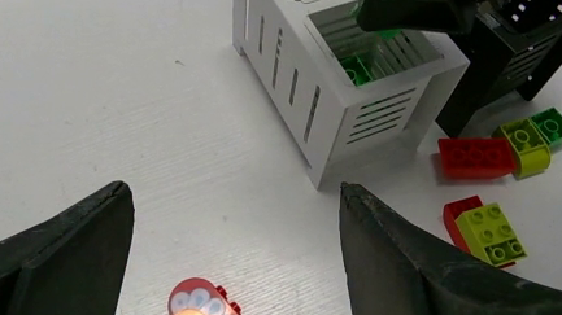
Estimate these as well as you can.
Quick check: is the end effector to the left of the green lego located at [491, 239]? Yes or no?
Yes.
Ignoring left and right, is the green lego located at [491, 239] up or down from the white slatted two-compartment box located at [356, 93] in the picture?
Down.
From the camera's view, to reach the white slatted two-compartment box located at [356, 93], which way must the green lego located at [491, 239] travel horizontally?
Left.
